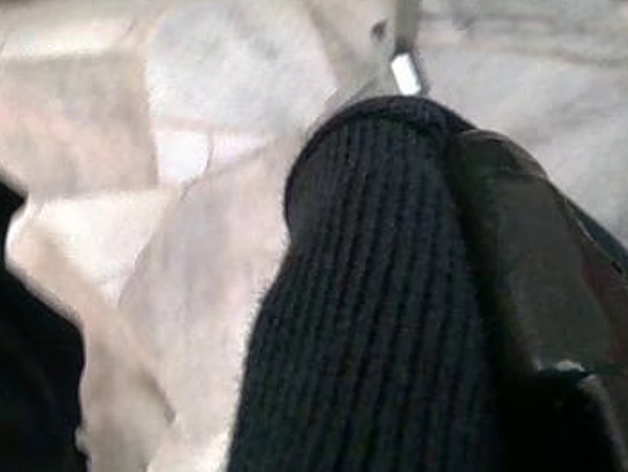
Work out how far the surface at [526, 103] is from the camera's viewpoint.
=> That's 991 mm.
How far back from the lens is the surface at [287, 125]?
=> 1006 mm, roughly.
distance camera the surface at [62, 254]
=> Close to 932 mm.
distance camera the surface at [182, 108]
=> 1037 mm or so.
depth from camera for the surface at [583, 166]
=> About 932 mm from the camera.
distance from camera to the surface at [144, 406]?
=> Looks like 827 mm.
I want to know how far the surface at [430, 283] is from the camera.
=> Approximately 63 mm.
